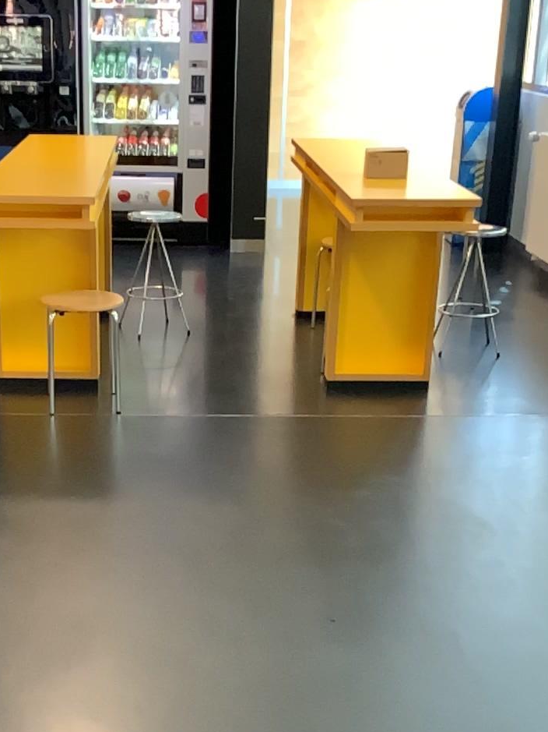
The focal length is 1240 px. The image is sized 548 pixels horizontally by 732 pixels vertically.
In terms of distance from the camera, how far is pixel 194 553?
3.81 meters

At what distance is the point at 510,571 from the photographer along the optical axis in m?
3.77

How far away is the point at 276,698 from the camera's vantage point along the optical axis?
2985 mm

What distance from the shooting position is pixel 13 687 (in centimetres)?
298

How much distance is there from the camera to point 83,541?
3855 mm

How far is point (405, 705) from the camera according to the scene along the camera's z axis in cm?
298

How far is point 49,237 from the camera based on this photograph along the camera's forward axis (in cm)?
495
